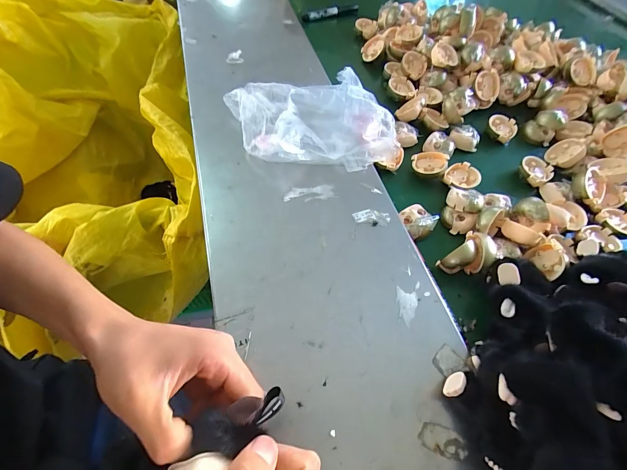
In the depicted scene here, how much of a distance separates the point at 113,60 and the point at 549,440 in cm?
107.1

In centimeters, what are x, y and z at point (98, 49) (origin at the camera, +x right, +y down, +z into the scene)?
(-56.0, -48.3, 81.5)

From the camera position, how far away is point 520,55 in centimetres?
54.1

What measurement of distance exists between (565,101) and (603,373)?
0.526 metres

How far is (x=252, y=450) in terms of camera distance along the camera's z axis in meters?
0.180

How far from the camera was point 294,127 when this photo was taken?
41.5 cm

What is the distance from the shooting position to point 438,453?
0.880 ft

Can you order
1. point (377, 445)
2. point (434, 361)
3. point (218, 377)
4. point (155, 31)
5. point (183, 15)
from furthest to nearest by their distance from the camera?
point (155, 31) > point (183, 15) > point (434, 361) > point (377, 445) > point (218, 377)

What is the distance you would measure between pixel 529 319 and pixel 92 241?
638mm

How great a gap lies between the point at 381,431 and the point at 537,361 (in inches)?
5.48

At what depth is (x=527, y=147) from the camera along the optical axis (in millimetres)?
526

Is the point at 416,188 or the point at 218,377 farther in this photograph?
the point at 416,188

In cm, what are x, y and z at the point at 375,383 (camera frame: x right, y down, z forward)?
(5.8, 14.0, 29.5)

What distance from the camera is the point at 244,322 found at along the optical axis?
1.055 feet

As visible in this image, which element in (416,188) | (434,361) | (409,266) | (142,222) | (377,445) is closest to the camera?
(377,445)

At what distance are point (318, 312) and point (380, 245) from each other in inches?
4.38

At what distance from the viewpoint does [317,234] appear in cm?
37.4

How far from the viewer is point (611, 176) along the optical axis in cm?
43.9

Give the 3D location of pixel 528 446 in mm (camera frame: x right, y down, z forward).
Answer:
(156, 154, 227)

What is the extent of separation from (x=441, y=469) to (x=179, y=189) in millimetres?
675

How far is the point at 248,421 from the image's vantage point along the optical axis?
19.5 cm

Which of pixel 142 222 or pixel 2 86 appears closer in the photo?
pixel 142 222

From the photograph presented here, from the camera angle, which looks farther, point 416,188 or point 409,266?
point 416,188
